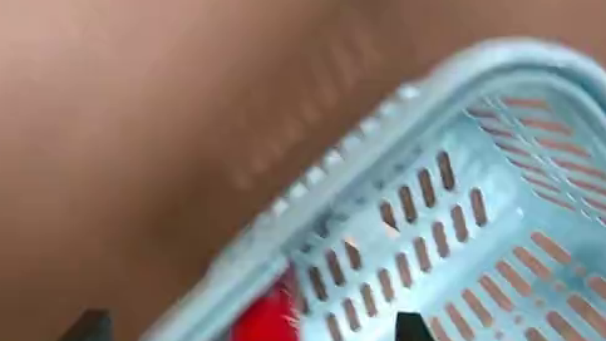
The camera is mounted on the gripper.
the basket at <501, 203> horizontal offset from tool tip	0.195m right
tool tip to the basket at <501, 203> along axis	0.271m
